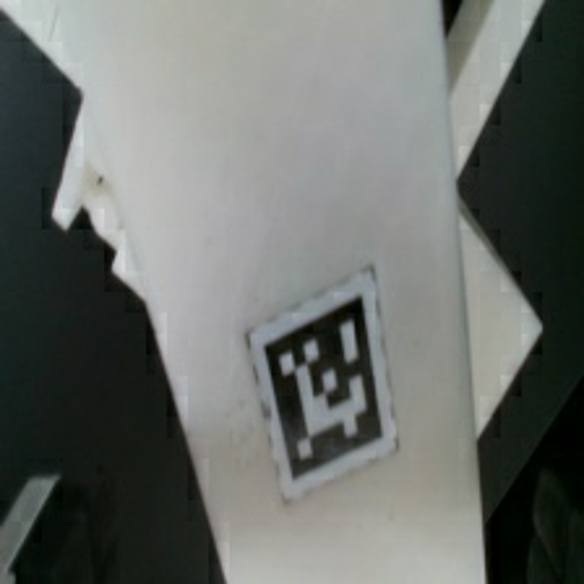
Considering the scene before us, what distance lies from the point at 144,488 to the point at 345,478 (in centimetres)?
24.4

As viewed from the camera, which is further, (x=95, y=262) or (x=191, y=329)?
(x=95, y=262)

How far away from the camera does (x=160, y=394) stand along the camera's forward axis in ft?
0.91

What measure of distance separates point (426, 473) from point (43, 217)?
236 millimetres

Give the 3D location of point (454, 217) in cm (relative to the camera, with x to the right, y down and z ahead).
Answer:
(2.9, -0.7, 7.5)

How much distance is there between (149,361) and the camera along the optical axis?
269 millimetres

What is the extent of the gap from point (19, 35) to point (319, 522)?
0.22 metres

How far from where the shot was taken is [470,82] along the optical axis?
207 mm

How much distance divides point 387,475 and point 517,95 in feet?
0.67

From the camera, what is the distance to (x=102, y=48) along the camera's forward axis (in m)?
0.07

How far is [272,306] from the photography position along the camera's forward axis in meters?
0.08

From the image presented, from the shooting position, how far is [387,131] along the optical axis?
0.07 m

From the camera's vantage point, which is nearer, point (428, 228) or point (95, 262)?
point (428, 228)

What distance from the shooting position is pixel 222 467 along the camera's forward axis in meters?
0.09

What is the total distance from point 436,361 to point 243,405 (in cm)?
3.9

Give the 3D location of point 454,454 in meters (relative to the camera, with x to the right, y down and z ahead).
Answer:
(0.034, 0.020, 0.088)

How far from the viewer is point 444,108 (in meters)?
0.07

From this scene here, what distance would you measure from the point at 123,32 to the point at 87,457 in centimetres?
26.4

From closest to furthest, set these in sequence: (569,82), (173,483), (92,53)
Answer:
1. (92,53)
2. (569,82)
3. (173,483)

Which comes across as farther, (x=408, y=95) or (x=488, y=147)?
(x=488, y=147)

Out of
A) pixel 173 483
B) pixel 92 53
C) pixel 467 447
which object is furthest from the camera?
pixel 173 483

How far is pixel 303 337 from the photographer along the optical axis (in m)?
0.08

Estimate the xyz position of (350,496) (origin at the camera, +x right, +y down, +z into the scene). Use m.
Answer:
(0.012, 0.026, 0.090)
